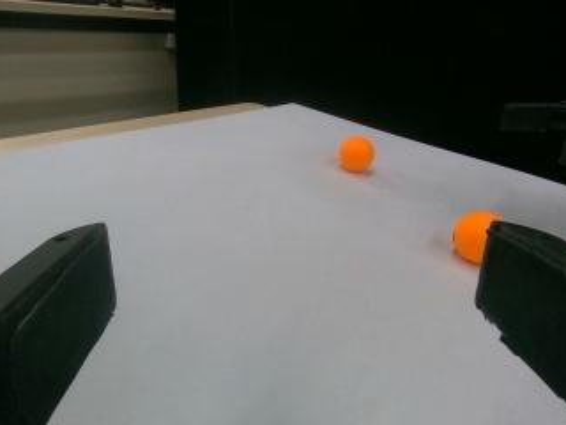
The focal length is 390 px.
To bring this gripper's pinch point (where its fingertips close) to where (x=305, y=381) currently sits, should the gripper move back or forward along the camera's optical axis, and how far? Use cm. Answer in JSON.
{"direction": "forward", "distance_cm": 8.0}

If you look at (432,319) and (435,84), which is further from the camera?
(435,84)

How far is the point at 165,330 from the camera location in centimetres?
20.6

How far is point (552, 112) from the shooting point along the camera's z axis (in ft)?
1.145

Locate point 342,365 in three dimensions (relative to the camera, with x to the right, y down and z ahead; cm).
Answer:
(3.1, 8.2, 20.7)

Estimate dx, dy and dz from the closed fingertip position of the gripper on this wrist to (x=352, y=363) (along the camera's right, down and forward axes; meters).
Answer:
(0.036, 0.074, 0.095)

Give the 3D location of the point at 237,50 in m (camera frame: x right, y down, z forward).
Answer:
(-0.157, -0.558, 1.313)

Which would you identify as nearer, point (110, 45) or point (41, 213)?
point (41, 213)

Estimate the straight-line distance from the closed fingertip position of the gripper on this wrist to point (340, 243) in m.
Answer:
0.205

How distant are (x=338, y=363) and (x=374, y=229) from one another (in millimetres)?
157

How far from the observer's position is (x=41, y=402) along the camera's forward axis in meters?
0.061

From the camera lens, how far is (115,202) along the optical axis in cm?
31.4

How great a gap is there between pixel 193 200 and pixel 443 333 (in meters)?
0.218

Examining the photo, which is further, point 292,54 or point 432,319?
point 292,54

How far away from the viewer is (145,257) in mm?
258

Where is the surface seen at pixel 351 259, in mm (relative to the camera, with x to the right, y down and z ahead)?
(51, 36, 295)

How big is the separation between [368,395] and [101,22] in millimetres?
1658

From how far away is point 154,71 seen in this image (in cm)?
173.9

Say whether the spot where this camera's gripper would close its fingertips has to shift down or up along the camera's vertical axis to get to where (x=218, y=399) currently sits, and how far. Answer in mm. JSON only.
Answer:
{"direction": "down", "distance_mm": 80}

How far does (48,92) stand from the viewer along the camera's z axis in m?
1.421

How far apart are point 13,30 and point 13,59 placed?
3.68 inches

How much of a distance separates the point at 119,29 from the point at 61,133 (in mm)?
1234

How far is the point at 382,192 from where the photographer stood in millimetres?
414

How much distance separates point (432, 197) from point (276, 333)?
273mm

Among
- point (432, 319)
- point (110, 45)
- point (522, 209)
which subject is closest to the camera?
point (432, 319)

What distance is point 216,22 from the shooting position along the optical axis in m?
1.316

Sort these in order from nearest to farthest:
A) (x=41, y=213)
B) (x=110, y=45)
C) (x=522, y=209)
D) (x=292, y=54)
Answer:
(x=41, y=213) → (x=522, y=209) → (x=292, y=54) → (x=110, y=45)
